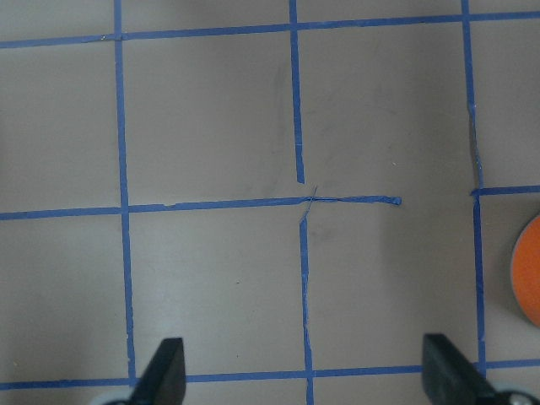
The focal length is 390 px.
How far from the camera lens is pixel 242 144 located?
0.535 metres

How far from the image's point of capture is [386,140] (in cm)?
53.3

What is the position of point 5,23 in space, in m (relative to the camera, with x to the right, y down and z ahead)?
(-0.367, -0.249, 0.536)

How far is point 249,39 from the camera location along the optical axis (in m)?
0.534

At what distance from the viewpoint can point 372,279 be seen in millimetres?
535

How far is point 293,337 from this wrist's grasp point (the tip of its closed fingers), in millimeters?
398

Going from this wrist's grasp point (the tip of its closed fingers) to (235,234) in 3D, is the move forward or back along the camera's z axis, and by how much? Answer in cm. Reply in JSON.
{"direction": "forward", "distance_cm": 37.6}

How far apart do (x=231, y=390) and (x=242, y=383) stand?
1.8 cm

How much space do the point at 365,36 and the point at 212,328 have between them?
450mm

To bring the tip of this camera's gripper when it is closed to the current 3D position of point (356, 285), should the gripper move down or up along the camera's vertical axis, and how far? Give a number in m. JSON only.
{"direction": "down", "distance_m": 0.054}

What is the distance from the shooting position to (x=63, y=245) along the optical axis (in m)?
0.539

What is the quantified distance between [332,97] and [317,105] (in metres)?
0.024

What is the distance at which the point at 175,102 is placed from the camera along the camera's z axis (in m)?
0.535

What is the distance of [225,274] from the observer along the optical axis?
537 mm

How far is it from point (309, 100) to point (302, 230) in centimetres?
17.7

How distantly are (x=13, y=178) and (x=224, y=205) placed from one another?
29.5 cm

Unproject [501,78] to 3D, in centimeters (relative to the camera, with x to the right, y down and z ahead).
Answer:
(31.3, -17.1, 53.1)

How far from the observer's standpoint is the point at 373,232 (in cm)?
53.5

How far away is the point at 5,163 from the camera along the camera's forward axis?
53.8 cm

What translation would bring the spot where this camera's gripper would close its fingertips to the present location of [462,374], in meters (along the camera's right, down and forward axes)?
(0.045, -0.007, -0.045)

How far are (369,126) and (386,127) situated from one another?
0.023 m

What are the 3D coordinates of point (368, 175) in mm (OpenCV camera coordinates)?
(132, -39, 534)
